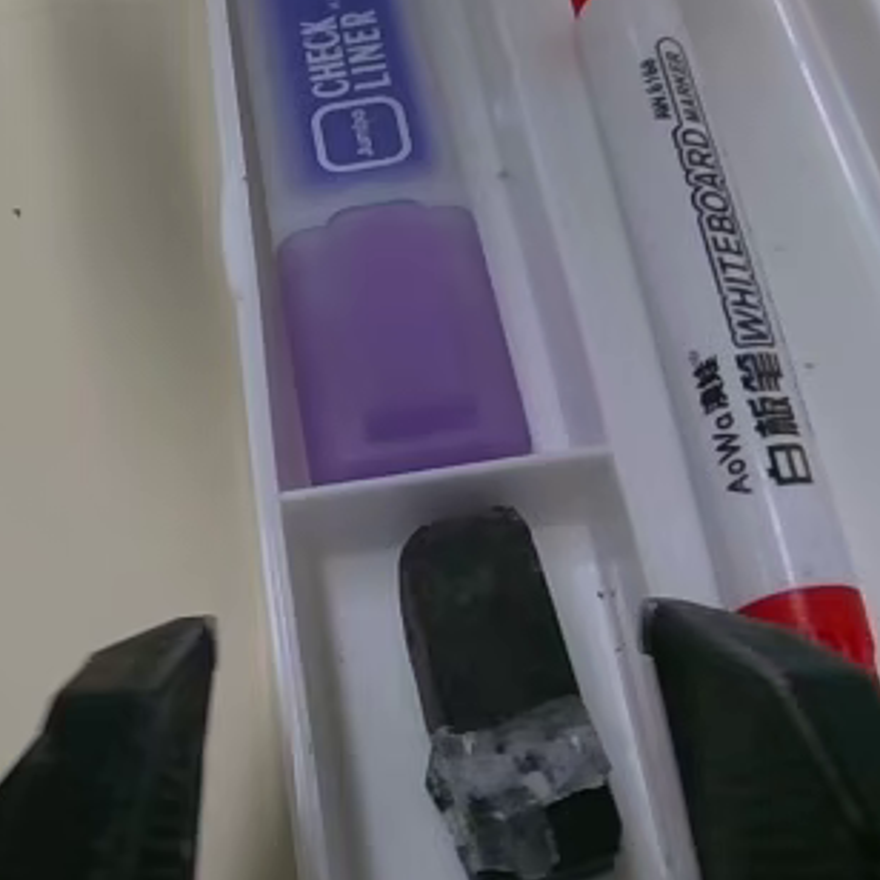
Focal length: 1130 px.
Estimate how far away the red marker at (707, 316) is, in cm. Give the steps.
Actual span: about 1.3 cm
Edge pixels: (655, 331), (768, 299)
Span in the image = sqrt((768 - 655)^2 + (331 - 299)^2) = 117 px
Distance = focal length * actual span / span in the image = 1130 * 1.3 / 117 = 12.6 cm
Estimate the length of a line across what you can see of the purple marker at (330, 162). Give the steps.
Actual span: about 2.4 cm
Edge pixels: (265, 174), (445, 142)
Span in the image = sqrt((445 - 265)^2 + (174 - 142)^2) = 183 px
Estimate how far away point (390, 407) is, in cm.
13.0
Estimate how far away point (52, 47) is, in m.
0.17
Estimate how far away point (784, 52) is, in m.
0.16
